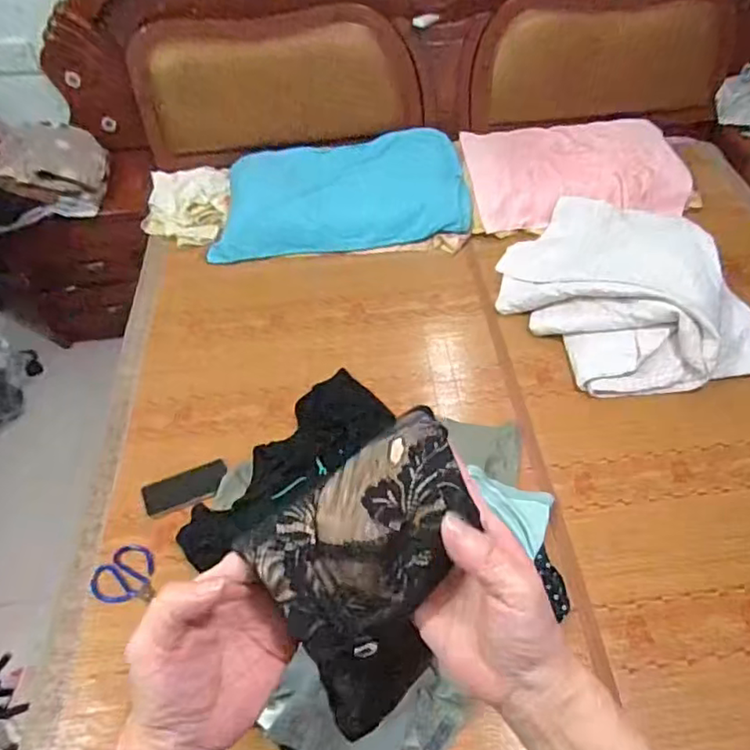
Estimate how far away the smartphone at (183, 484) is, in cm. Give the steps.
Opposite edges: (143, 503), (226, 472)
True span across the view: about 17.5 cm
Span in the image = sqrt((226 - 143)^2 + (503 - 472)^2) = 89 px
Focal length: about 600 px
Distance = focal length * true span / span in the image = 600 * 17.5 / 89 = 118.0 cm
